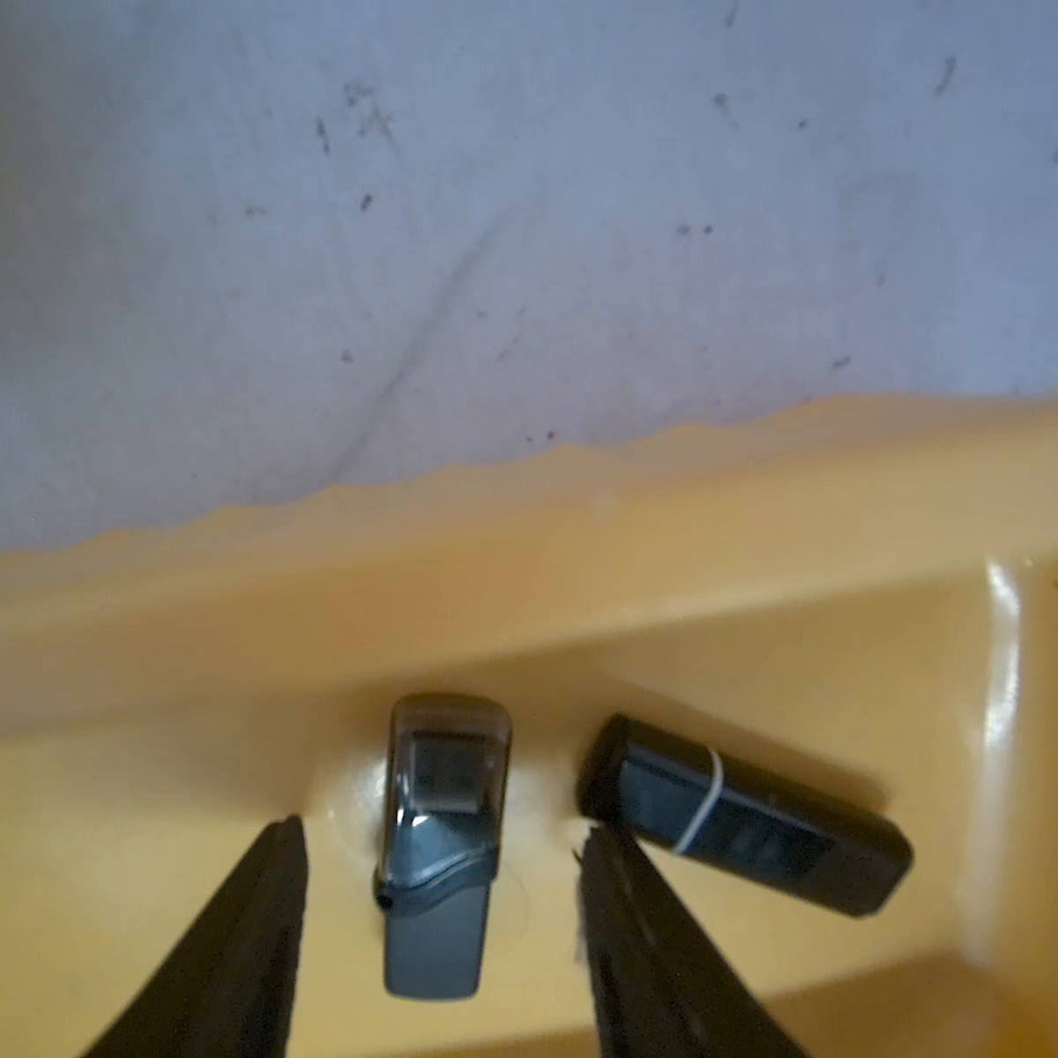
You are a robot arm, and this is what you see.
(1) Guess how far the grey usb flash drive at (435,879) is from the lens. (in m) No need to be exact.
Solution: 0.10 metres
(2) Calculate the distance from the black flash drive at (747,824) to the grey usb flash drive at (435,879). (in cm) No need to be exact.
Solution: 5 centimetres
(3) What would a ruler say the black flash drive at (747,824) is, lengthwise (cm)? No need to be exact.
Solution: 6 centimetres
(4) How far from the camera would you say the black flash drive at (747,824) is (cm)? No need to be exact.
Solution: 9 centimetres
